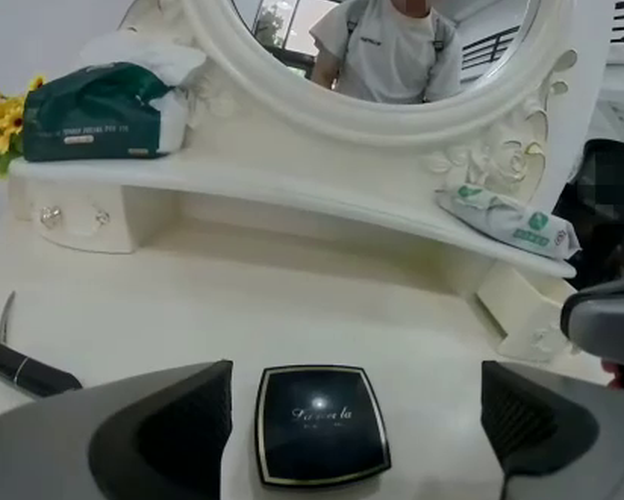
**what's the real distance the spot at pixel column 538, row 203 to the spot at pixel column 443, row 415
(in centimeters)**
approximately 45.4 cm

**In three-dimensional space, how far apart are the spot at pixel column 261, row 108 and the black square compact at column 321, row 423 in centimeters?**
approximately 29.2 cm

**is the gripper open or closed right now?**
the gripper is open.

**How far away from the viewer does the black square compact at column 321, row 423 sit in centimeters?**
approximately 10.0 cm

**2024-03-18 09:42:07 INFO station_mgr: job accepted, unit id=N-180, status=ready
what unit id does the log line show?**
N-180

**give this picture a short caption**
gripper reaching over a white vanity table

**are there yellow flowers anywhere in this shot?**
yes, at the left edge

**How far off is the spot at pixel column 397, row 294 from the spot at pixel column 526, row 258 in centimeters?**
approximately 15.6 cm

